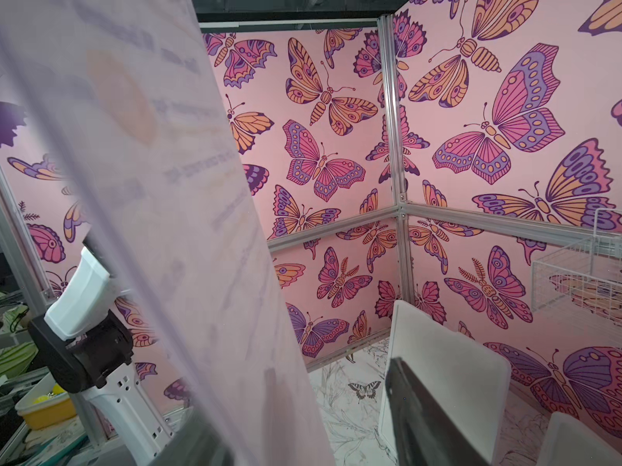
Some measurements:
Q: What is the distance between the camera and point (x=296, y=62)?
A: About 29.3 inches.
Q: how far is it point (x=425, y=318) to point (x=300, y=22)
A: About 30.7 inches.
Q: How much extra distance from the camera does point (x=251, y=166) have compared with point (x=521, y=200)?
A: About 7.9 inches.
Q: Is it point (x=286, y=257) or point (x=573, y=385) that's closer to the camera?
A: Point (x=573, y=385).
Q: which is deeper point (x=300, y=22) or point (x=425, y=318)
A: Point (x=300, y=22).
Q: How far would I have to move to get from point (x=573, y=385) to point (x=286, y=257) in a straight line?
A: About 28.7 inches.
